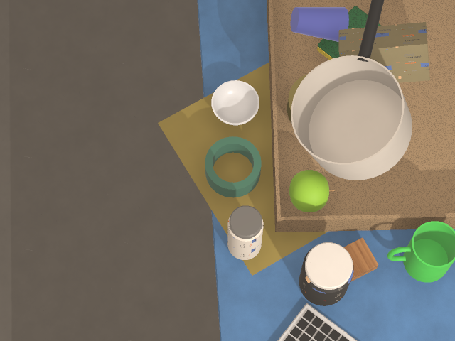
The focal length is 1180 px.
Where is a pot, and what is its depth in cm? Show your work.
Position in the image: (353, 112)
Opposite edges: (291, 108), (397, 83)
Apparent size = sqrt((397 - 291)**2 + (108 - 83)**2) = 109 px
True size ~ 19.2 cm
Depth = focal length * true size / apparent size = 1180 * 19.2 / 109 = 207.9 cm
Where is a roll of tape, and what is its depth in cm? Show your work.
Position in the image: (237, 148)
Opposite edges: (233, 136), (233, 197)
Apparent size = 197 - 136 = 61 px
True size ~ 11.2 cm
Depth = focal length * true size / apparent size = 1180 * 11.2 / 61 = 216.7 cm
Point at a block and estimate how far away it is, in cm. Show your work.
Position in the image: (361, 258)
Opposite edges: (349, 244), (365, 274)
Apparent size = sqrt((365 - 349)**2 + (274 - 244)**2) = 34 px
True size ~ 6.2 cm
Depth = focal length * true size / apparent size = 1180 * 6.2 / 34 = 215.2 cm
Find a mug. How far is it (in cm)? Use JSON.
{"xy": [429, 249], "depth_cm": 215.6}
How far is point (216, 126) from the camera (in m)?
2.240
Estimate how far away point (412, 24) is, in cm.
215.8
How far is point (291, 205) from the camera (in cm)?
218.4
